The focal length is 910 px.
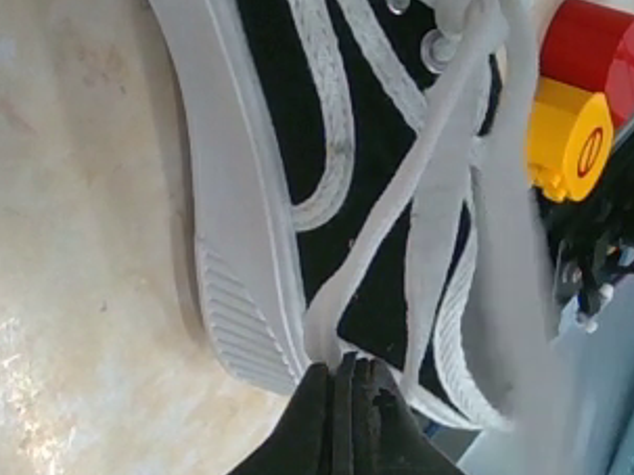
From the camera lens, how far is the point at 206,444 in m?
0.29

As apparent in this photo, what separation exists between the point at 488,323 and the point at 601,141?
0.21 metres

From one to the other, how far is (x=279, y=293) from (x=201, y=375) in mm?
72

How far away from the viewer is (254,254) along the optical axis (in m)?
0.21

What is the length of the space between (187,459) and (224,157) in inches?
4.87

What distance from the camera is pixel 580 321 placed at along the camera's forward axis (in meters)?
0.60

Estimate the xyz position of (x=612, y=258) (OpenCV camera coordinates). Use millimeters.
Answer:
(201, 15, 608)

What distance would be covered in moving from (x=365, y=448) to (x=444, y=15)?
0.329 feet

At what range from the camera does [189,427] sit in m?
0.28

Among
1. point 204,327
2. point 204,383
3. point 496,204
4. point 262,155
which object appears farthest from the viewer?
point 204,383

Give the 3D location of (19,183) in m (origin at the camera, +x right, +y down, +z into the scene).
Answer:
(-0.062, -0.011, 0.192)

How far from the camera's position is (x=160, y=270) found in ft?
0.79

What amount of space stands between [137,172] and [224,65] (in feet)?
0.16

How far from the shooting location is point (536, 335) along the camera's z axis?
0.24 metres

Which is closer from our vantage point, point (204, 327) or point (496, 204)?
point (496, 204)

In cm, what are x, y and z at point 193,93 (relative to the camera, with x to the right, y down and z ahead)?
(-2.7, -3.1, 19.9)

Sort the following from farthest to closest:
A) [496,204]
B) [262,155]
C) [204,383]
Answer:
[204,383] → [496,204] → [262,155]

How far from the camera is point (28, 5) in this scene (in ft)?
0.58

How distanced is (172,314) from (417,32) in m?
0.11

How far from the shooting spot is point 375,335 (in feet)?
0.73

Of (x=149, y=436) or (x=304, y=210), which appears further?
(x=149, y=436)

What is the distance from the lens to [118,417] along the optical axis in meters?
0.25

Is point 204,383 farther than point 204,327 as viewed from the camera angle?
Yes
